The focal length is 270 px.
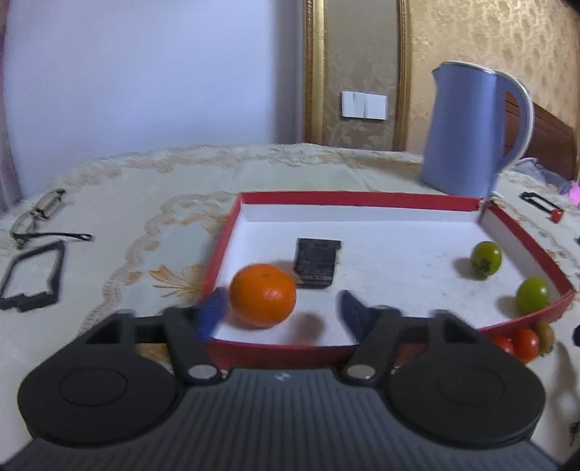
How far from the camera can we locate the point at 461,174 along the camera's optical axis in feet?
1.195

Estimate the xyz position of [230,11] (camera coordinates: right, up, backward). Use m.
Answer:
(-0.176, 0.726, -0.672)

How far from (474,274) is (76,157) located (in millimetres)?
1163

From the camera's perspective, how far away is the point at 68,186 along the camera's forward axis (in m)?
0.432

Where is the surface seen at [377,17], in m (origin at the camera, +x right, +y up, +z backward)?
(0.327, 0.738, -0.681)

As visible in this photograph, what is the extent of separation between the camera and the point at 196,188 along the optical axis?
15.23 inches

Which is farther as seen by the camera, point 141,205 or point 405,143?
point 405,143

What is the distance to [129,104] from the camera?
0.749 metres

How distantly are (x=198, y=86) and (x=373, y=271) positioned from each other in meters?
0.839

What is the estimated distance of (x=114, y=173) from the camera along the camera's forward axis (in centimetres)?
47.2

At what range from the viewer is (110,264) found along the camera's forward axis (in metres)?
0.223

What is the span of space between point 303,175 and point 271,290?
30.3cm

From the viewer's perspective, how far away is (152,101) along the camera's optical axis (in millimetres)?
764

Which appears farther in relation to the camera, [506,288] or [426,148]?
[426,148]

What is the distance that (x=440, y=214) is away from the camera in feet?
0.947

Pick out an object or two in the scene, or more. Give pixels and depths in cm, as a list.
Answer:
- orange (262, 295): 15.5 cm
- red tray (348, 198): 28.4 cm

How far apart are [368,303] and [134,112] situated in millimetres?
935

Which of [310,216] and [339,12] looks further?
[339,12]
